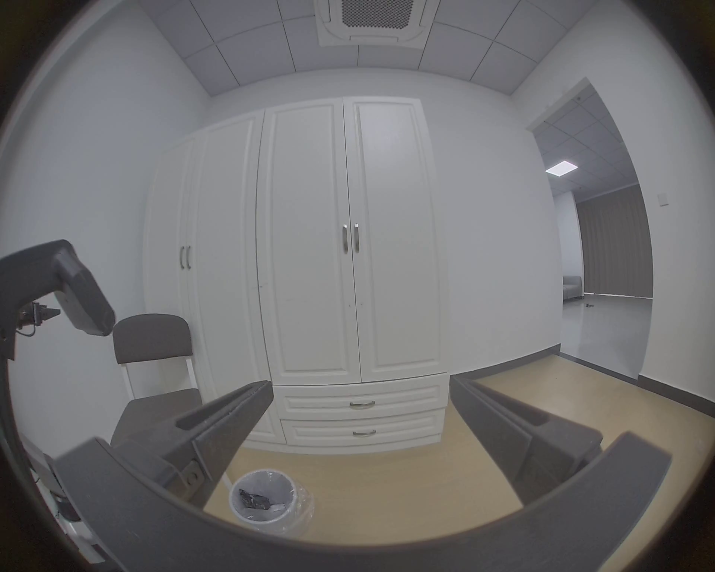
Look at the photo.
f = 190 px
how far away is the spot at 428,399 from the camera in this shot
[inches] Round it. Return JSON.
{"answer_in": 30}
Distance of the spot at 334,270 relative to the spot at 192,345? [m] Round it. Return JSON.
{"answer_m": 0.81}
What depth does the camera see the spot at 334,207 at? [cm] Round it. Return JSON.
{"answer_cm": 74}
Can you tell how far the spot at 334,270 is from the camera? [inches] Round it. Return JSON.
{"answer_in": 30}
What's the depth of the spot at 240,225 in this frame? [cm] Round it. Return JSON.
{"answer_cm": 74}
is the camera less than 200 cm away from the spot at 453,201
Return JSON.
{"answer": true}
